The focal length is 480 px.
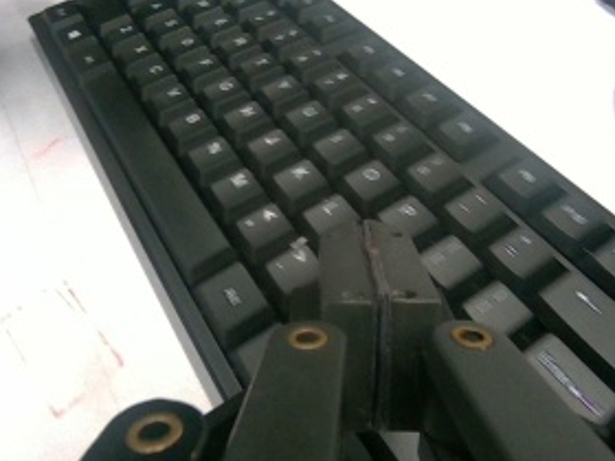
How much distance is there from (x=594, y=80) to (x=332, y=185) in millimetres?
141

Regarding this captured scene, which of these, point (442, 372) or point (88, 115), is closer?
point (442, 372)

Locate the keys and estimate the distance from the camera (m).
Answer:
[293,113], 0.178 m

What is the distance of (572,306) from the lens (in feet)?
0.41

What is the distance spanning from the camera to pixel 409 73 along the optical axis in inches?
7.34

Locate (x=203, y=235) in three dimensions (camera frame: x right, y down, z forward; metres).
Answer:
(-0.033, 0.002, 0.151)

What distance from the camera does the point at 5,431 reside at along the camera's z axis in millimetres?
137

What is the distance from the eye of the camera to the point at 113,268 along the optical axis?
168 mm

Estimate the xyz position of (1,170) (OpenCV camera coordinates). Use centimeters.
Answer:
(-12.6, -2.5, 19.9)

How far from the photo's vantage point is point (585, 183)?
0.18m

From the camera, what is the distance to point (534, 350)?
120mm

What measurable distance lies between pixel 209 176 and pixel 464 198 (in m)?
0.09

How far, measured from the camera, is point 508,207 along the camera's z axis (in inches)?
5.93

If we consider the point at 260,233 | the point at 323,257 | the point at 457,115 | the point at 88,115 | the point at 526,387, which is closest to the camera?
the point at 526,387

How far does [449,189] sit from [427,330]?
3.31 inches

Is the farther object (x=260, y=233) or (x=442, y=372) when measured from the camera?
(x=260, y=233)

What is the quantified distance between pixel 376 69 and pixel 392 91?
1.4cm

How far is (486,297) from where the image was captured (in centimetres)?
12.9
